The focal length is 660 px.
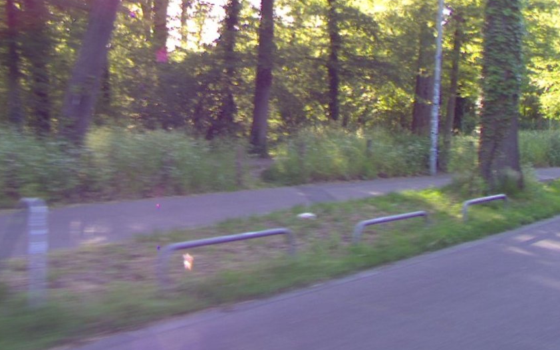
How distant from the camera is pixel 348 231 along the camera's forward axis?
31.5 ft

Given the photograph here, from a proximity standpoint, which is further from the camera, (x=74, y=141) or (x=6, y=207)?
(x=74, y=141)

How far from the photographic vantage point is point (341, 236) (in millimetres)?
8905

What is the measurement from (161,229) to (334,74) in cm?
1902

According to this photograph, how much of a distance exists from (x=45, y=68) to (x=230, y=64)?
600 centimetres

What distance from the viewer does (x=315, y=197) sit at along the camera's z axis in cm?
1238

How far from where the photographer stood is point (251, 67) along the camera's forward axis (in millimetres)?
23778

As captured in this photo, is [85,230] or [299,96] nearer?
[85,230]

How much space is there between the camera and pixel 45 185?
10.1m

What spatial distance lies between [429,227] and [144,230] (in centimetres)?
405

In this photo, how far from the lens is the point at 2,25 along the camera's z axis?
14.5 metres

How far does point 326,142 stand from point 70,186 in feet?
28.6

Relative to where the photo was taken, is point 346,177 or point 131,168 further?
point 346,177

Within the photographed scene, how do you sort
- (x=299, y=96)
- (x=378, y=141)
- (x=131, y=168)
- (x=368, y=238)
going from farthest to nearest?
(x=299, y=96) > (x=378, y=141) > (x=131, y=168) > (x=368, y=238)

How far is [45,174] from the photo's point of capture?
10110 mm

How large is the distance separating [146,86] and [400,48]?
8065mm

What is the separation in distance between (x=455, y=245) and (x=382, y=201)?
2.68m

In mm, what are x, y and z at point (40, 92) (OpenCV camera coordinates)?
(-7486, -2476, 19744)

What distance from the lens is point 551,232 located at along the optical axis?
10.7 metres

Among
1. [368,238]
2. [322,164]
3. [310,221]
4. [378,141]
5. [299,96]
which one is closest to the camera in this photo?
[368,238]

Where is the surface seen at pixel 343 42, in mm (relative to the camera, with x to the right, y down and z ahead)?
(2407, -5015, 26602)

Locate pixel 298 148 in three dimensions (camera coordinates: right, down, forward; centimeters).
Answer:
(38, -59, 1573)

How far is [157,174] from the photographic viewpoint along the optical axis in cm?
1193
